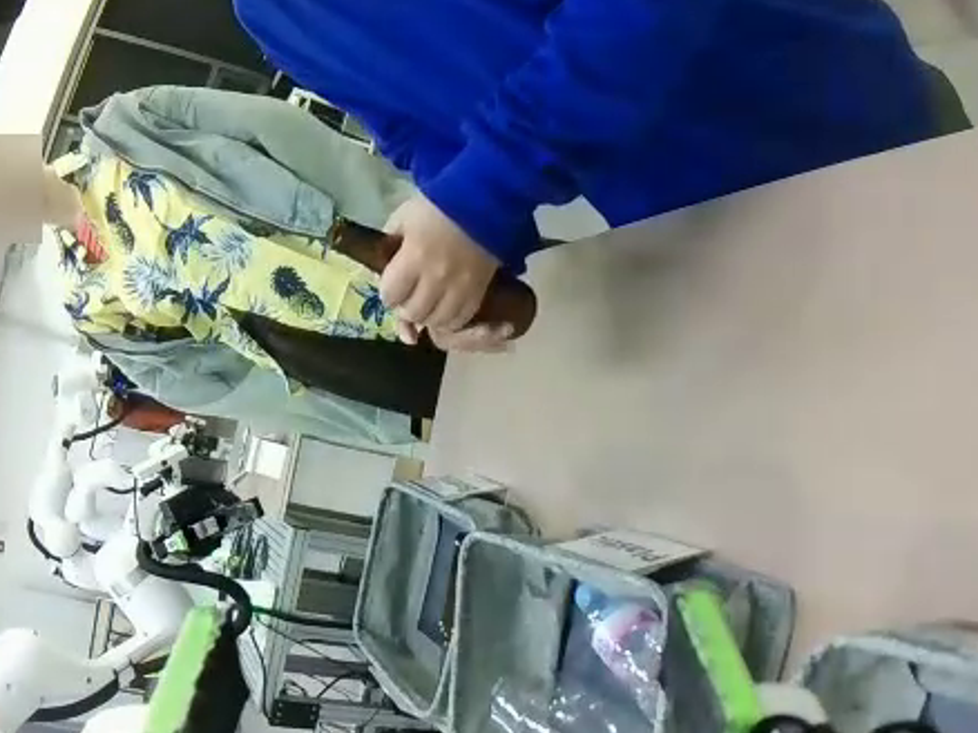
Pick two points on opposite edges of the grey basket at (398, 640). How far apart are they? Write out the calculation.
True span ≈ 25.8 cm
Opposite edges: (382, 686), (469, 485)
Apparent span = √((469 - 382)² + (686 - 485)²) = 219 px
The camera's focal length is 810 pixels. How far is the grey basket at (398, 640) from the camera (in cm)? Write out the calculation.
Depth = focal length · true span / apparent span = 810 · 25.8 / 219 = 95.4 cm
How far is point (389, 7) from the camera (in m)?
0.63
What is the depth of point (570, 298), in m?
0.88
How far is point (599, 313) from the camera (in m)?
0.81
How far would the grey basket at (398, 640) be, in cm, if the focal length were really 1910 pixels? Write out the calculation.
Depth = focal length · true span / apparent span = 1910 · 25.8 / 219 = 225.0 cm
